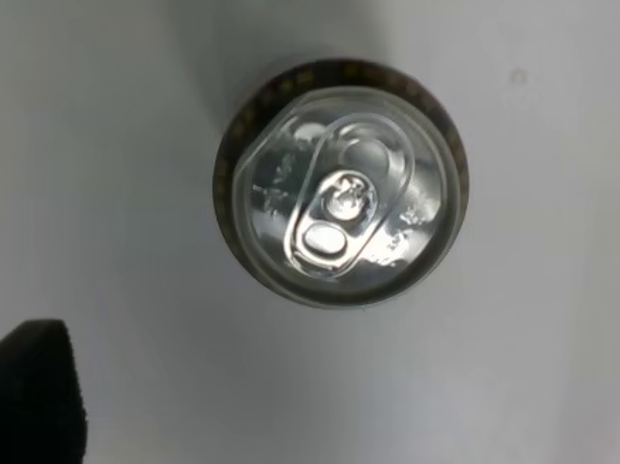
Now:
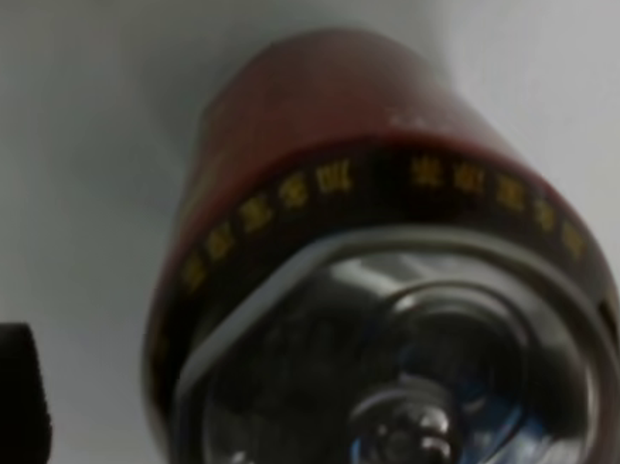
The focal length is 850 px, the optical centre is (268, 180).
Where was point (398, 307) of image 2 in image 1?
[339, 131]
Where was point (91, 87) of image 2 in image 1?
[160, 97]
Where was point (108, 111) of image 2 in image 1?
[171, 113]
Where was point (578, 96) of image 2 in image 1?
[479, 91]
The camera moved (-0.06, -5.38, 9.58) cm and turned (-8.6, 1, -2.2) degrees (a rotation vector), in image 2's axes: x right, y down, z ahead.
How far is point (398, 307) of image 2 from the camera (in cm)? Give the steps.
In image 1: (339, 131)
Lens distortion: small
Corrected for the turn = (339, 131) rotated by (8.6, -1, 2.2) degrees = (330, 4)
Disparity in y = 4 - 307 = -303 px
Pixels from centre = 4 - 180 = -176 px
Depth = (focal length · move down - pixels from centre · move ahead) / disparity = (850 · (-5.38) - (-176) · 9.58) / (-303) = (-4573 - (-1686.08)) / (-303) = -2886.92 / (-303) = 9.5 cm
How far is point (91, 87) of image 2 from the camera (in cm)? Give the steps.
In image 1: (160, 97)
Lens distortion: small
Corrected for the turn = (160, 97) rotated by (8.6, -1, 2.2) degrees = (148, -40)
Disparity in y = -40 - 87 = -127 px
Pixels from centre = -40 - 180 = -220 px
Depth = (focal length · move down - pixels from centre · move ahead) / disparity = (850 · (-5.38) - (-220) · 9.58) / (-127) = (-4573 - (-2107.6)) / (-127) = -2465.4 / (-127) = 19.4 cm
